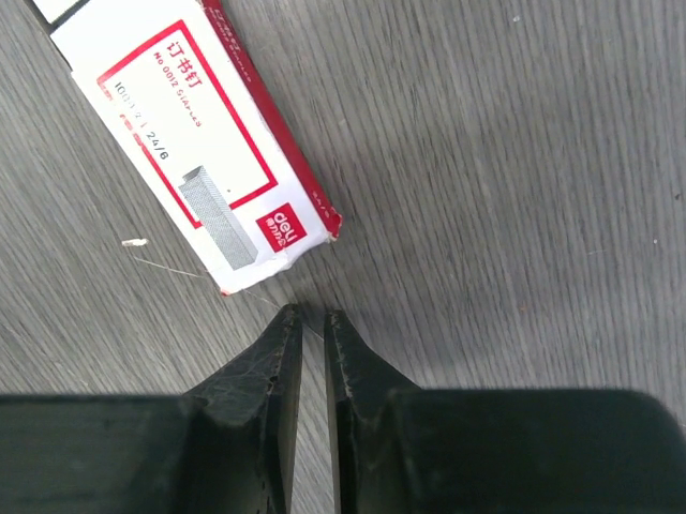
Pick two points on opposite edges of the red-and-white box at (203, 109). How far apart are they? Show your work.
Actual span: about 3.8 cm
Edge pixels: (126, 153), (259, 79)
Apparent span = sqrt((259 - 126)^2 + (153 - 79)^2) = 152 px
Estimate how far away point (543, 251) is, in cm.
13.6
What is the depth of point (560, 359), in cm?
15.1
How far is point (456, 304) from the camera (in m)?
0.146
